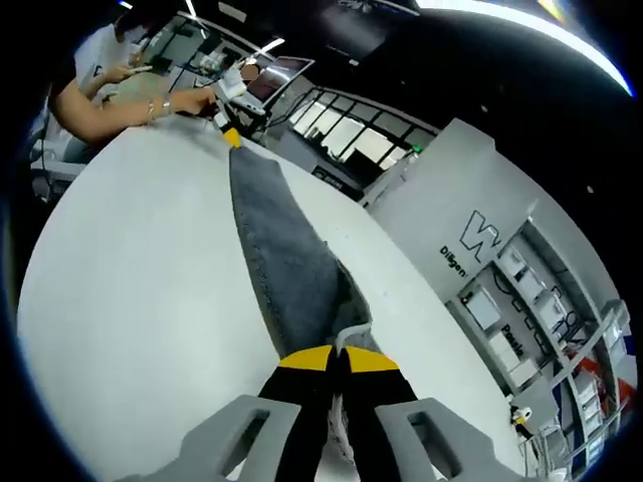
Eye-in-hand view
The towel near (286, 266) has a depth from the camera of 0.29 metres.
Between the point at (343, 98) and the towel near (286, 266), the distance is 6.05 metres.
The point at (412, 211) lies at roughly 2.68 metres from the camera.
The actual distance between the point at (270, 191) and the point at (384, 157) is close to 3.94 metres.
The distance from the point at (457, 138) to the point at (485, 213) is 1.15 metres.
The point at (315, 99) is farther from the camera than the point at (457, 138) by 2.94 metres.
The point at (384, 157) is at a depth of 3.82 metres.
